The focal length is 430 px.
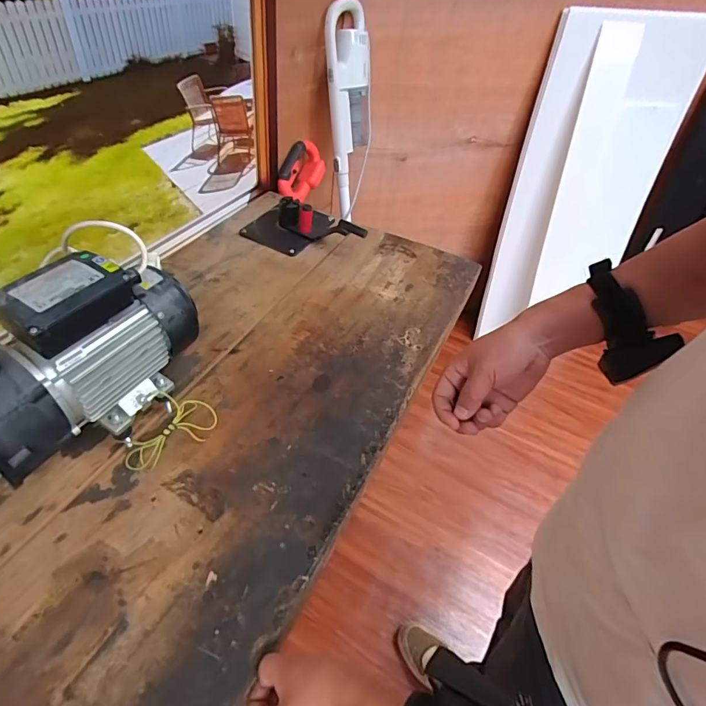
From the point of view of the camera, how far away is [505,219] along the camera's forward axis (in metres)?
1.703

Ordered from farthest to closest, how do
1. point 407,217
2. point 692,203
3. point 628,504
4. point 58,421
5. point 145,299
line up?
point 692,203
point 407,217
point 145,299
point 58,421
point 628,504

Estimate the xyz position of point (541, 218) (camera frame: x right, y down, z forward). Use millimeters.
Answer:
(744, -542, 1722)

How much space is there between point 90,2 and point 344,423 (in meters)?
0.706

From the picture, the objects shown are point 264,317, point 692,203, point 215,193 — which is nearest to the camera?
point 264,317

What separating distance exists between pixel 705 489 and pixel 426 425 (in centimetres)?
136.4

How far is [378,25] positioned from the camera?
104.2 cm

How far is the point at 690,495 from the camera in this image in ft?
0.925

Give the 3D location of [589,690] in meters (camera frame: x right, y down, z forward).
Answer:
(0.200, 0.286, 0.408)

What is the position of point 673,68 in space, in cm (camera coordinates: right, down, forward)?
(99.6, -89.2, 133.9)

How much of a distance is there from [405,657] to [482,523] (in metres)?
0.429

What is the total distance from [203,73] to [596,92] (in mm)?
1589

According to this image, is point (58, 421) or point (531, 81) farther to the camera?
point (531, 81)

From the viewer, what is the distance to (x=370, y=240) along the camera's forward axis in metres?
0.989

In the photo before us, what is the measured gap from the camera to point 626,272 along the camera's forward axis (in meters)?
0.433

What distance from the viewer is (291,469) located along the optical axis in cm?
60.7

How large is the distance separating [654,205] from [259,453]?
1955mm

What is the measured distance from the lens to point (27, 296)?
43.7 cm

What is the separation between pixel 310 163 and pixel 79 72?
0.647m

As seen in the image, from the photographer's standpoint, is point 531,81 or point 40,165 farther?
point 531,81

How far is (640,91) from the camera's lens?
1.384 metres

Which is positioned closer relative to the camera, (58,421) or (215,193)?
(58,421)

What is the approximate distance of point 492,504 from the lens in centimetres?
141.8
